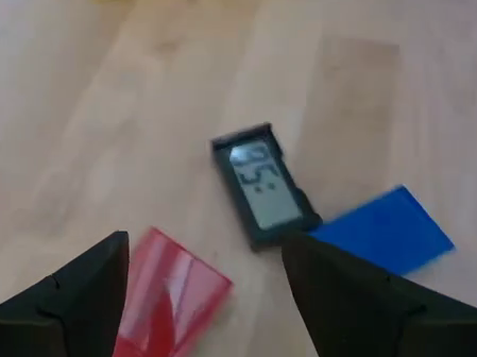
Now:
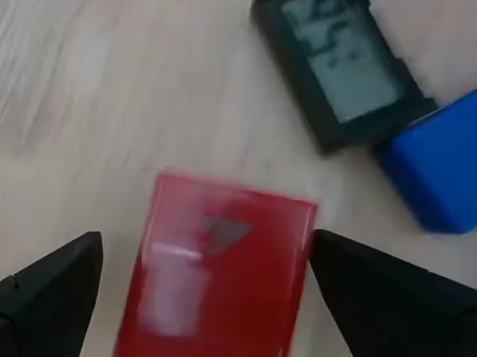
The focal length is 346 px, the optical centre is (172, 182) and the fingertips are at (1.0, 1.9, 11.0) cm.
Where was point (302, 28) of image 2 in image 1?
[240, 166]
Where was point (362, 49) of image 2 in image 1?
[277, 183]
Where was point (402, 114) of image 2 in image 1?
[300, 225]
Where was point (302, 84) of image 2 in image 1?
[238, 201]
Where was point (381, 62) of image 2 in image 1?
[288, 191]
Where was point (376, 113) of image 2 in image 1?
[284, 223]
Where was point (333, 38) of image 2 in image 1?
[259, 174]
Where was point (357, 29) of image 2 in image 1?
[275, 170]
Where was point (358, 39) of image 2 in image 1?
[275, 176]
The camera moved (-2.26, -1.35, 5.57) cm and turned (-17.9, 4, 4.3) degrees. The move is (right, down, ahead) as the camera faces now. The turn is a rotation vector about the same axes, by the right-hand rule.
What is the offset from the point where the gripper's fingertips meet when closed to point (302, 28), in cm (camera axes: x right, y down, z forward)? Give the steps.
In image 1: (240, 166)
Lens distortion: small
Without the rotation = (240, 166) rotated by (17.9, -4, -4.3) degrees = (213, 49)
Disparity in x = 213 - 302 = -89 px
Pixels from centre = 213 - 172 = 41 px
Depth = (focal length × move right - pixels from centre × move ahead) / disparity = (346 × (-2.26) - 41 × 5.57) / (-89) = (-781.96 - 228.37) / (-89) = -1010.33 / (-89) = 11.4 cm
Right of the camera = (x - centre x) × depth / focal length = (302 - 172) × 11.4 / 346 = 4.3 cm
Down from the camera = (y - centre y) × depth / focal length = (28 - 182) × 11.4 / 346 = -5.1 cm
From the fingertips = (right, down, depth) - fingertips = (4.3, -5.1, 11.4) - (1.0, 1.9, 11.0) = (3.3, -7.0, 0.4) cm
Is that point where the fingertips would close? no
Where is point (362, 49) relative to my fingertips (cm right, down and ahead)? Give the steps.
In image 1: (277, 183)
Lens distortion: small
Without the rotation = (277, 183) rotated by (17.9, -4, -4.3) degrees = (251, 65)
Disparity in x = 251 - 362 = -111 px
Pixels from centre = 251 - 172 = 79 px
Depth = (focal length × move right - pixels from centre × move ahead) / disparity = (346 × (-2.26) - 79 × 5.57) / (-111) = (-781.96 - 440.03) / (-111) = -1221.99 / (-111) = 11.0 cm
Right of the camera = (x - centre x) × depth / focal length = (362 - 172) × 11.0 / 346 = 6.0 cm
Down from the camera = (y - centre y) × depth / focal length = (49 - 182) × 11.0 / 346 = -4.2 cm
From the fingertips = (right, down, depth) - fingertips = (6.0, -4.2, 11.0) - (1.0, 1.9, 11.0) = (5.0, -6.1, 0.0) cm
Is that point where the fingertips would close? no
